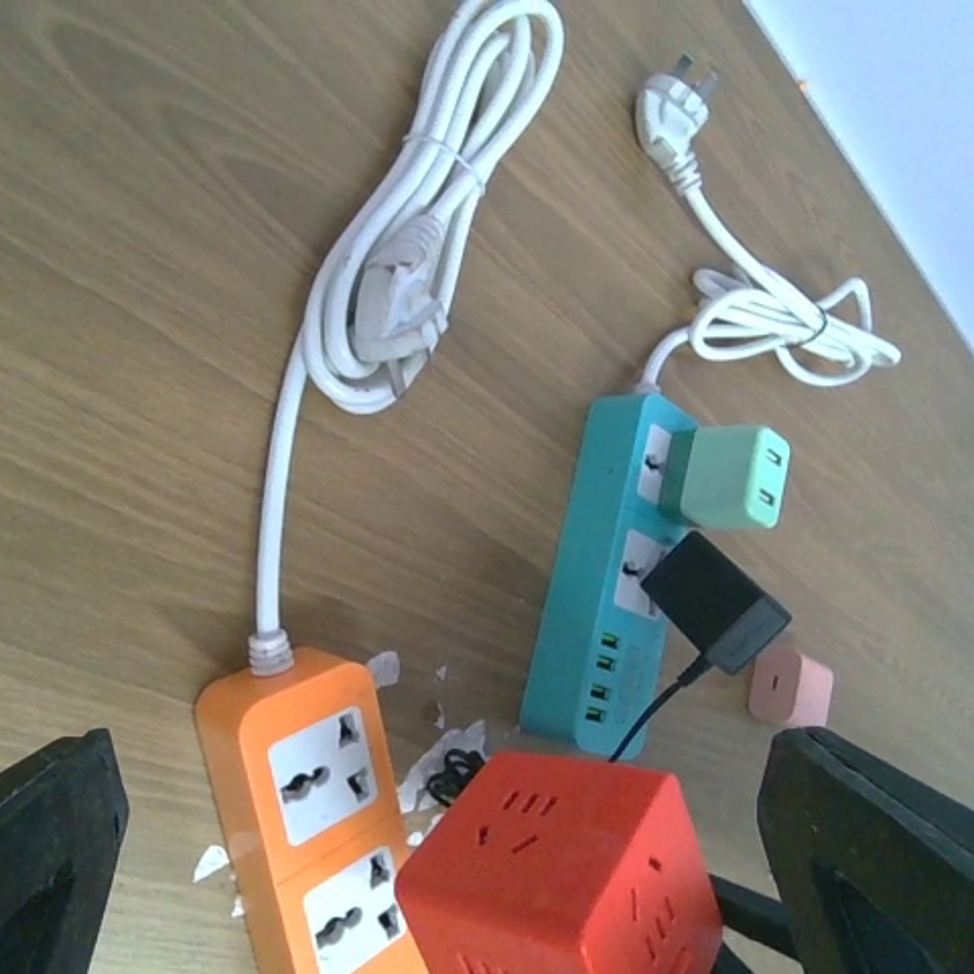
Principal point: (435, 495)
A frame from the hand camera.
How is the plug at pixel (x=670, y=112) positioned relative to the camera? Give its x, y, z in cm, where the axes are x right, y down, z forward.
(11.2, -18.3, 37.8)

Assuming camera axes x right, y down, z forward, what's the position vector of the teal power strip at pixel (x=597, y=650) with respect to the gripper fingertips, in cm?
(6.6, 3.0, 23.5)

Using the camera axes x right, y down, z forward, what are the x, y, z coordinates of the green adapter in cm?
(12.1, -0.8, 33.2)

